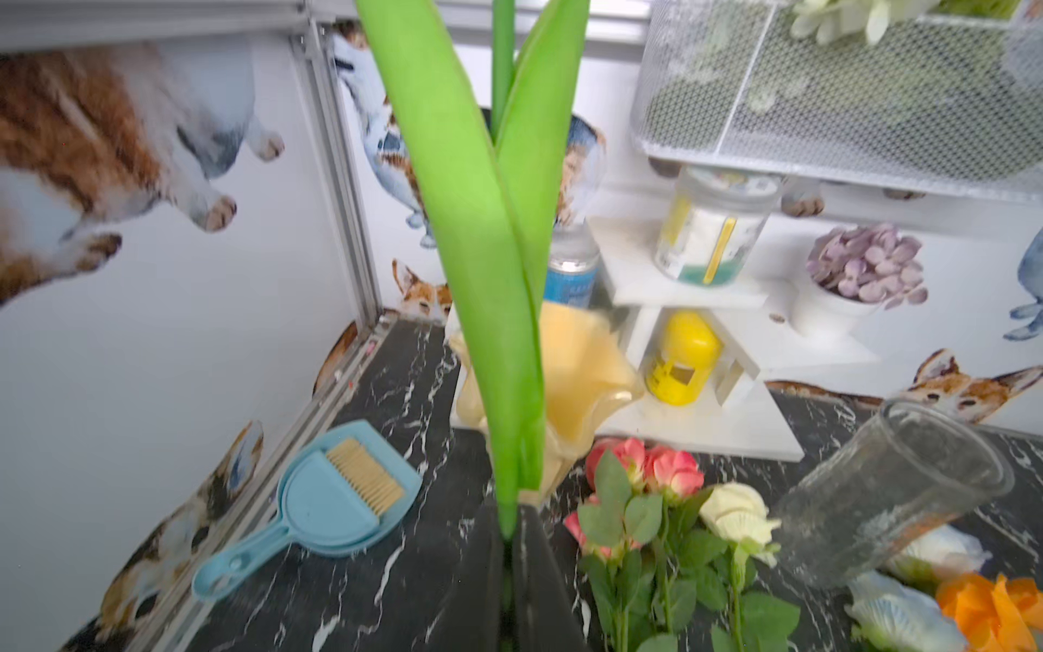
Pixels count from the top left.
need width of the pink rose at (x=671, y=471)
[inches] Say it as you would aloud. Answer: Two inches
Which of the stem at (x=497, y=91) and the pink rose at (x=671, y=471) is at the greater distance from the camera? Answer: The pink rose
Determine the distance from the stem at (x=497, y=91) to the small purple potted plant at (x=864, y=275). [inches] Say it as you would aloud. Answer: Seventeen inches
